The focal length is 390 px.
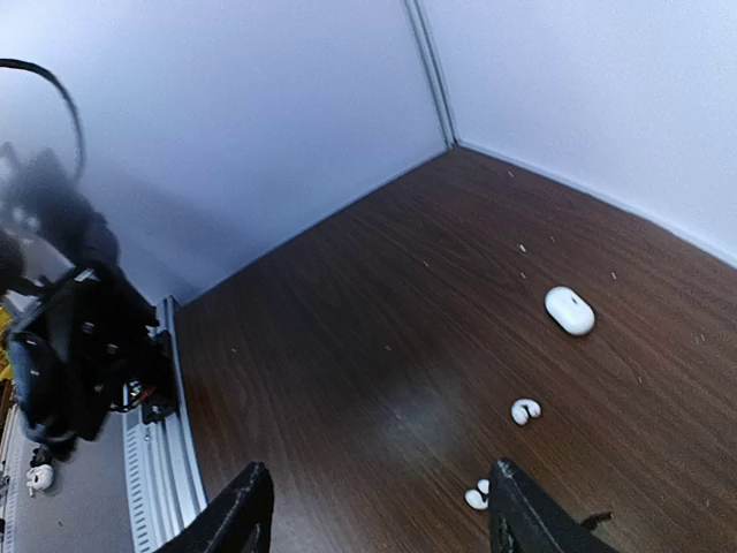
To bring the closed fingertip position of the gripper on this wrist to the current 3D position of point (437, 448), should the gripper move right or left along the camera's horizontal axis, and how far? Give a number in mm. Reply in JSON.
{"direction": "right", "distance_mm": 61}

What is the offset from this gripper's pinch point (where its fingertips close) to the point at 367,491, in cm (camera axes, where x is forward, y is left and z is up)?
(25.4, 0.8, -16.0)

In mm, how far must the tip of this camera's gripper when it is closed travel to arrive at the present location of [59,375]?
157

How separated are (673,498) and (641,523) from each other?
0.124ft

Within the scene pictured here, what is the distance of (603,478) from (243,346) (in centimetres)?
50.0

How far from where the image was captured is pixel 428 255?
58.3 cm

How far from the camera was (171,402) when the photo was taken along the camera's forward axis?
0.504 metres

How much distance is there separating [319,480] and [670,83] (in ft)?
2.085

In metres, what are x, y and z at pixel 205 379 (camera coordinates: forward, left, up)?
(0.532, 0.251, -0.157)

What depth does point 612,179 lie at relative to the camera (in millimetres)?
535

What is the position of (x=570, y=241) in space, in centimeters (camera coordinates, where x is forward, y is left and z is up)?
(50.7, -27.9, 4.7)

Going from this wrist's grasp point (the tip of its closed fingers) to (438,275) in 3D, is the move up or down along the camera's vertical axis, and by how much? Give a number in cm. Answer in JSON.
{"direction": "up", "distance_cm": 5.2}

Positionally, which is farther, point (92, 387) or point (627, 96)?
point (627, 96)

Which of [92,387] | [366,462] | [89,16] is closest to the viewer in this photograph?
[92,387]

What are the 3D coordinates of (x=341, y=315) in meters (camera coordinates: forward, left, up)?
(0.547, 0.046, -0.057)

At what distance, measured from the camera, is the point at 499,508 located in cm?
8.2

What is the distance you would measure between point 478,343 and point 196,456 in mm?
383

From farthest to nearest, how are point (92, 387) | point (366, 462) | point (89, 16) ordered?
point (89, 16)
point (366, 462)
point (92, 387)

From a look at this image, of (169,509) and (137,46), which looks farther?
(137,46)

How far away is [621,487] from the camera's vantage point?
0.863 feet

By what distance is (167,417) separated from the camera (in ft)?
1.624

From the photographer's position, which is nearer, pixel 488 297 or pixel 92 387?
pixel 92 387

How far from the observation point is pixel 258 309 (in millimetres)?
618

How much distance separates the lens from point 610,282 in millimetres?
432

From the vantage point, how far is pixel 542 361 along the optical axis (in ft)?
1.283

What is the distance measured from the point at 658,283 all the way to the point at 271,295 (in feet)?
1.888

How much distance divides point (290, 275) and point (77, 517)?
54.0 centimetres
